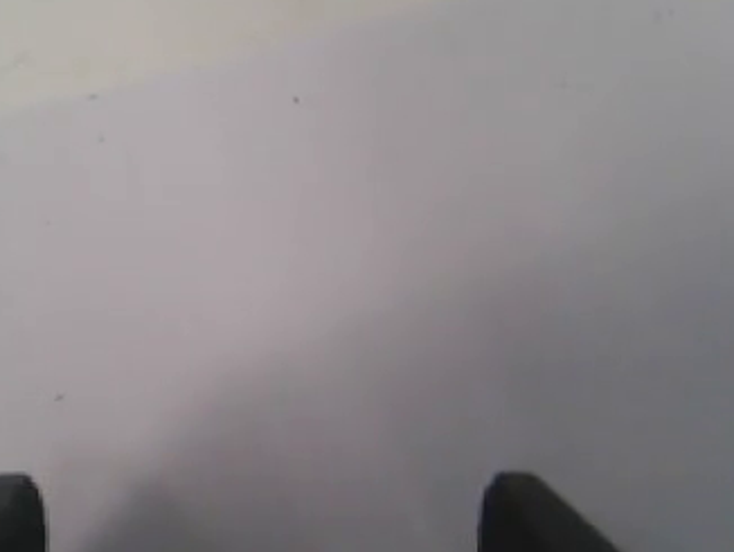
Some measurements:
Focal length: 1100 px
measured depth of the point at x=482, y=449 = 5.4in
depth reading for the point at x=262, y=372 = 5.4in
the point at x=160, y=91 depth value = 5.8in
